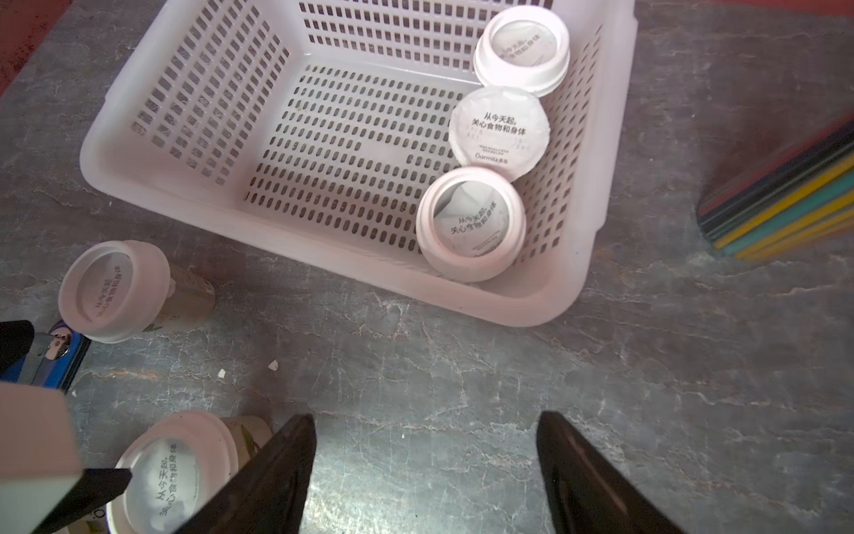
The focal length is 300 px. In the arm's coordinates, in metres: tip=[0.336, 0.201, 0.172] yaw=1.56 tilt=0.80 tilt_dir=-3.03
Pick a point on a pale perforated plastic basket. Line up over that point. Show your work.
Pale perforated plastic basket: pixel (268, 130)
Where the gripper would land: (445, 395)
Gap right in the picture ~ -0.189 m
Gap up in the picture ~ 0.246 m
Picture right, in the arm's axes = (cos(yaw), sin(yaw)) = (cos(1.56), sin(1.56)) = (0.011, 1.000)
Picture up, in the arm's axes = (-sin(yaw), cos(yaw)) = (-1.000, 0.011)
Move = gap right * picture right + gap up * picture up = -0.189 * (0.011, 1.000) + 0.246 * (-1.000, 0.011) = (-0.248, -0.186) m
Goal = tip + move = (0.336, 0.201) + (-0.248, -0.186) = (0.088, 0.015) m
Distance to move = sqrt((-0.248)**2 + (-0.186)**2) = 0.310 m
Lined up before the move (within 0.02 m)? 0.310 >= 0.02, so no
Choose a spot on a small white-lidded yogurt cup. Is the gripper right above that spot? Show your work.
Small white-lidded yogurt cup: pixel (523, 43)
Where the gripper would land: (445, 395)
Gap right in the picture ~ 0.068 m
Gap up in the picture ~ 0.248 m
Picture right, in the arm's axes = (cos(yaw), sin(yaw)) = (cos(1.56), sin(1.56)) = (0.011, 1.000)
Picture up, in the arm's axes = (-sin(yaw), cos(yaw)) = (-1.000, 0.011)
Move = gap right * picture right + gap up * picture up = 0.068 * (0.011, 1.000) + 0.248 * (-1.000, 0.011) = (-0.247, 0.071) m
Goal = tip + move = (0.336, 0.201) + (-0.247, 0.071) = (0.089, 0.272) m
Distance to move = sqrt((-0.247)**2 + 0.071**2) = 0.257 m
Lined up (within 0.02 m)? 0.257 >= 0.02, so no
